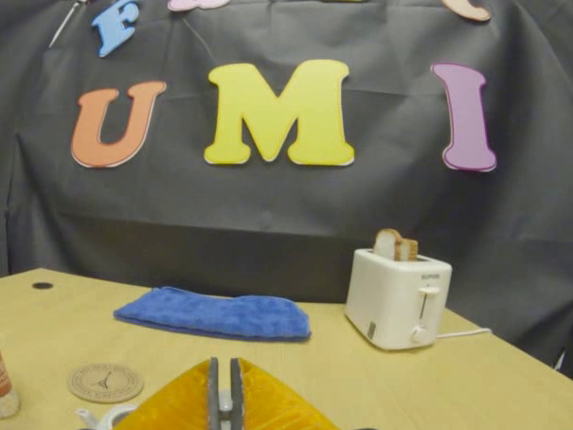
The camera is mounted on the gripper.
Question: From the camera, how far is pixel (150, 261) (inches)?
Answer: Roughly 31.2 inches.

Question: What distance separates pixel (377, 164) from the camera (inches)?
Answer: The depth is 27.5 inches.

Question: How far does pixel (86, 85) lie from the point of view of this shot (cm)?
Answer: 80.4 centimetres.

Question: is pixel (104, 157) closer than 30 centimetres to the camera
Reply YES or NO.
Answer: NO

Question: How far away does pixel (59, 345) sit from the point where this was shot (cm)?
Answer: Pixel (59, 345) sits about 33.4 centimetres away.

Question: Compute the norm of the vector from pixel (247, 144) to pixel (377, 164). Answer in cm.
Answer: I'd say 31.8 centimetres.

